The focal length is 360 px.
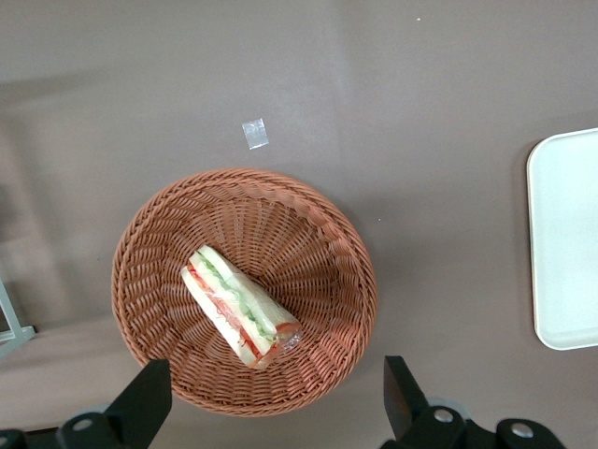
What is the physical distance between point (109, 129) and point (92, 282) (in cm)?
19.4

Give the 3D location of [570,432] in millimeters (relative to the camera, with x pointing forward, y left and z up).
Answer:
(481, -357, -269)

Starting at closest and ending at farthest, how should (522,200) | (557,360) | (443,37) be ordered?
(443,37)
(522,200)
(557,360)

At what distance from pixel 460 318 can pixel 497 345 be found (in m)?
0.062

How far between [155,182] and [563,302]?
52.0 cm

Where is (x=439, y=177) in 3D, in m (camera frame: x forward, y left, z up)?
(0.422, -0.161, 0.061)

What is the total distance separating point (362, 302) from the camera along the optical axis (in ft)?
1.310

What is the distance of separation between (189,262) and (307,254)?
0.142 meters

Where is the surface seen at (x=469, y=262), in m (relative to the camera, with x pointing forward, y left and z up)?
(0.441, -0.205, -0.040)

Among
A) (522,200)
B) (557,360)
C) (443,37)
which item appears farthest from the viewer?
(557,360)

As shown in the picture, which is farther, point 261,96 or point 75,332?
point 75,332

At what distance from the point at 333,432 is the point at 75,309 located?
0.383 metres

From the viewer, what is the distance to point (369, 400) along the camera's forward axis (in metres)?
0.482

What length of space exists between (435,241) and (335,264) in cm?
12.5

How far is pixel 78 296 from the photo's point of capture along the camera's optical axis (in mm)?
469

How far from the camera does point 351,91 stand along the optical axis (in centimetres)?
40.7

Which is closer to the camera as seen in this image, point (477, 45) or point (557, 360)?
point (477, 45)

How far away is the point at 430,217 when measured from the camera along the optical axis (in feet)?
1.416

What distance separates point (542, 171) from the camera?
413 millimetres

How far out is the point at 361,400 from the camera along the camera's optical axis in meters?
0.483

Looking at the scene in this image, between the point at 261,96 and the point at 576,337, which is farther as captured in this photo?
the point at 576,337

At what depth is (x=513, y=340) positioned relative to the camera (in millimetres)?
459

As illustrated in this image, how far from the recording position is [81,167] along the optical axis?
435 mm
